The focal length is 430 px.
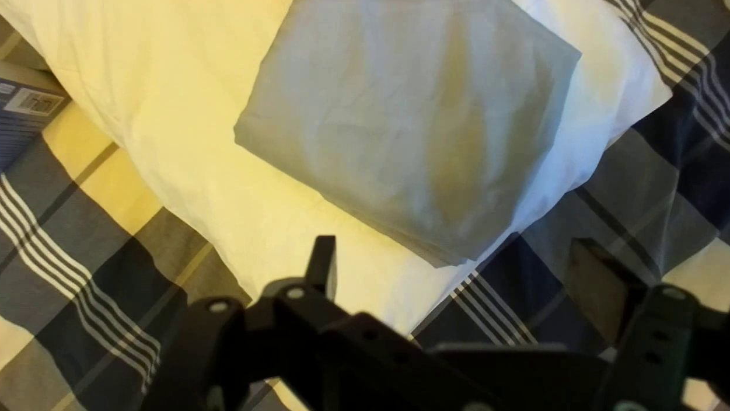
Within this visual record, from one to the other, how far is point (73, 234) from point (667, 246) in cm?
62.2

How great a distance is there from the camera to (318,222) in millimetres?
369

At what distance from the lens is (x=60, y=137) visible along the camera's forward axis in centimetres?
46.5

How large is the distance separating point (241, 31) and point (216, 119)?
0.257ft

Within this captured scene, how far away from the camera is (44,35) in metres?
0.398

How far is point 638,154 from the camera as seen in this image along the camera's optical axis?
1.420ft

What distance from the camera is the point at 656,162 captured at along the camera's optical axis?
430 mm

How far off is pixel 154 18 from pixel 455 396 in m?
0.413

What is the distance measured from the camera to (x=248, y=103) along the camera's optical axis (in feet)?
0.946

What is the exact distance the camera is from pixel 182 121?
0.380 metres

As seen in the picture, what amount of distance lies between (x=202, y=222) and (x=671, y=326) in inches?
14.63

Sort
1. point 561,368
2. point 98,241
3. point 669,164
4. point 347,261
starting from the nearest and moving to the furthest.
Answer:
1. point 561,368
2. point 347,261
3. point 669,164
4. point 98,241

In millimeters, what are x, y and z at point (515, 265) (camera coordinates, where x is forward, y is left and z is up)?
(452, -159, -63)

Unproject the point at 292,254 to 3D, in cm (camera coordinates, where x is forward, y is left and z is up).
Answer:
(37.7, 6.4, -4.3)

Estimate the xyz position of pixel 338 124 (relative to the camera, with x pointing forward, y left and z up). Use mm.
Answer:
(299, 18, 57)

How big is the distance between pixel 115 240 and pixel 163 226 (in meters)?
0.053

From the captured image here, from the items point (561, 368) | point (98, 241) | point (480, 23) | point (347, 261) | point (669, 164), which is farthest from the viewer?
point (98, 241)

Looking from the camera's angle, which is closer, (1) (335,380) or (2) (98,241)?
(1) (335,380)

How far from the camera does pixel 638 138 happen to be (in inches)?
17.02

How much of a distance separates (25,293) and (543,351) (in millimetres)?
557

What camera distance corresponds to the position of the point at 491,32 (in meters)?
0.311

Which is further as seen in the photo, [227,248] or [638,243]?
[638,243]

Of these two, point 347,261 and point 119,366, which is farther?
point 119,366
